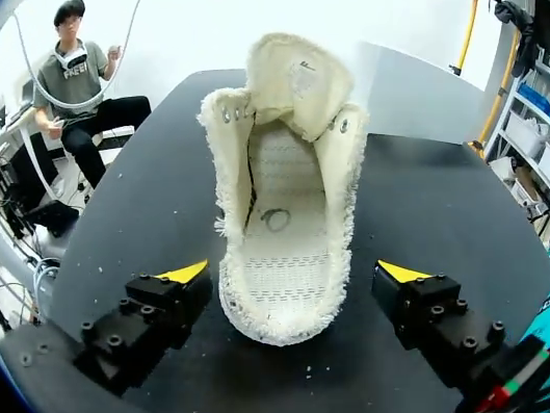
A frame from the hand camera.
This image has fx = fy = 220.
Hey, how wide's the shoe near (280,171)?
Answer:
3.0 inches
Hey, which is nearer the camera, the insole near (285,249) or the shoe near (280,171)?
Answer:
the insole
